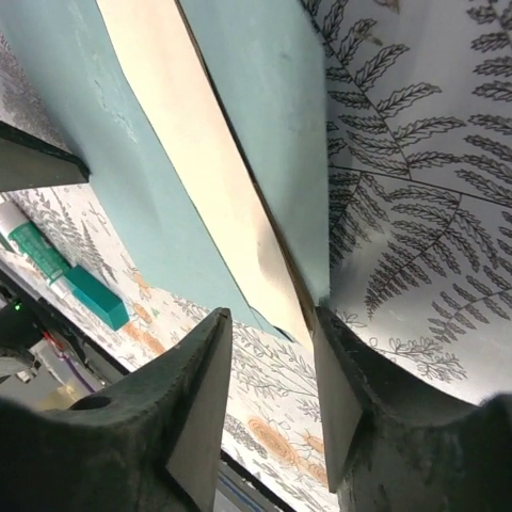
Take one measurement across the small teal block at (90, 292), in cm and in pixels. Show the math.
Physical size ≈ 5.6 cm
Edge pixels: (68, 272), (126, 323)
Size in the image = √((126 − 68)² + (323 − 272)²) = 77 px
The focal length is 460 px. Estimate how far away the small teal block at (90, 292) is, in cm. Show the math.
Depth = focal length × physical size / size in the image = 460 × 5.6 / 77 = 33.5 cm
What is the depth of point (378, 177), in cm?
10.9
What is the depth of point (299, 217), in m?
0.13
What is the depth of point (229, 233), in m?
0.16
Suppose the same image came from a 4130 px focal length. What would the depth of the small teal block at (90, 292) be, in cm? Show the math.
Depth = focal length × physical size / size in the image = 4130 × 5.6 / 77 = 300.4 cm
